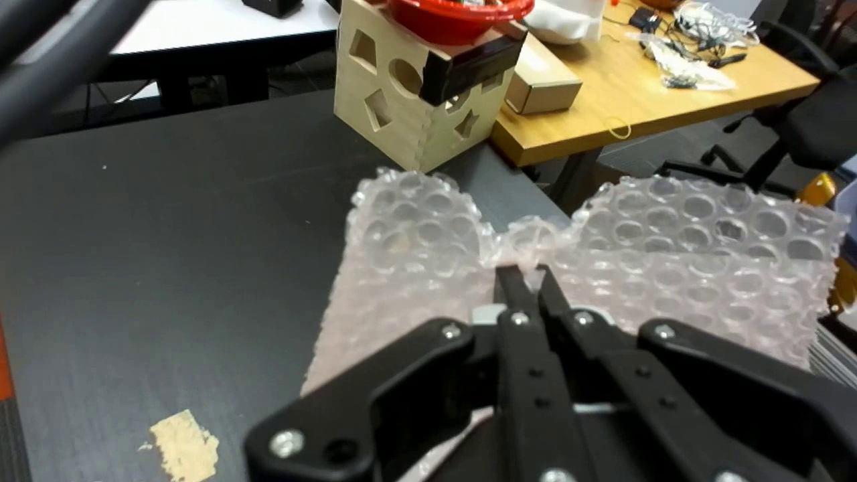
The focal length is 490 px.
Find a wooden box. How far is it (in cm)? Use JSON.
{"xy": [420, 89], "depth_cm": 47.9}
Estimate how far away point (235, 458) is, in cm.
7.9
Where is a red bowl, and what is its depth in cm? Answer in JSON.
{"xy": [450, 22], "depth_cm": 44.9}
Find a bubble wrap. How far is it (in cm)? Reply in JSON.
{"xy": [694, 252], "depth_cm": 17.7}
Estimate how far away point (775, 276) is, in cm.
17.6
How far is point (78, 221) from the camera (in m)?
0.410
